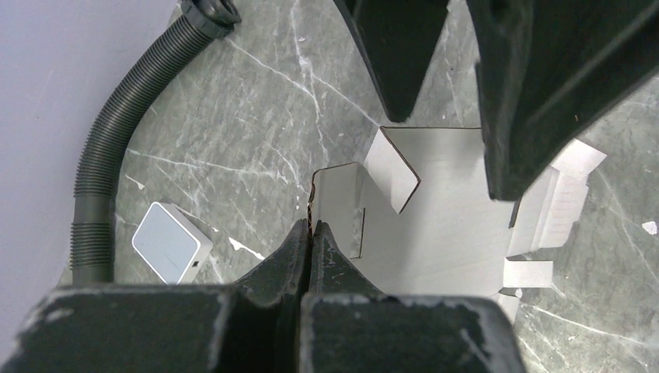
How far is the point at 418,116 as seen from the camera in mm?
339

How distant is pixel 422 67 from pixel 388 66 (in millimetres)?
22

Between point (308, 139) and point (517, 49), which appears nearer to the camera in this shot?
point (517, 49)

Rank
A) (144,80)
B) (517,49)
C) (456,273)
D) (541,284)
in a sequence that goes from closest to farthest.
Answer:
(517,49), (456,273), (541,284), (144,80)

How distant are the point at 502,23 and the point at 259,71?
390 millimetres

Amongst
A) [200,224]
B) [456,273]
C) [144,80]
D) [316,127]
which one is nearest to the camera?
[456,273]

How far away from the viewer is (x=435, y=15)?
16.6cm

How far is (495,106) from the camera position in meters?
0.099

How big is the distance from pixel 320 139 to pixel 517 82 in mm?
299

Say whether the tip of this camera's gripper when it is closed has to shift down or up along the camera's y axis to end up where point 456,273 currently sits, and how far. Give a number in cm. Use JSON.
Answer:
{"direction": "down", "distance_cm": 4.0}

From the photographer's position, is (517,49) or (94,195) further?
(94,195)

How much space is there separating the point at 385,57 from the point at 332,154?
0.678 feet

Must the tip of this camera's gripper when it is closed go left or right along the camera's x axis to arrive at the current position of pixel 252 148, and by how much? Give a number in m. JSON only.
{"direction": "left", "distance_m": 0.087}

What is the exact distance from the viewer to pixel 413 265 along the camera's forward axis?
0.207m

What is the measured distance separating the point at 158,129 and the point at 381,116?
332 mm

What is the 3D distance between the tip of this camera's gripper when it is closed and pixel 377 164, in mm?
44

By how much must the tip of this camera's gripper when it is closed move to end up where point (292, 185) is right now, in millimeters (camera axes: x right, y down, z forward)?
(-35, -21, 235)

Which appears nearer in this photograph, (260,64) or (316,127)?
(316,127)

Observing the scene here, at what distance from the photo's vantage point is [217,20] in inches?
17.07

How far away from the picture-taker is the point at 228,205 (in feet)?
1.363

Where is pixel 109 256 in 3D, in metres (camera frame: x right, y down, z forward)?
(-0.311, 0.097, 0.471)

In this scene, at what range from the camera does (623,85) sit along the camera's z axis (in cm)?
10.1

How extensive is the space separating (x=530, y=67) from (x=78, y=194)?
555 millimetres

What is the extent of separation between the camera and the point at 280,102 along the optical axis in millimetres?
410

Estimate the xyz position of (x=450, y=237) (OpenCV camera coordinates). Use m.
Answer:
(0.078, 0.031, 0.214)

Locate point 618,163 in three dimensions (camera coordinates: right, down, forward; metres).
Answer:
(0.234, -0.020, 0.267)

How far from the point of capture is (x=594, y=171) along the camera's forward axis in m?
0.273
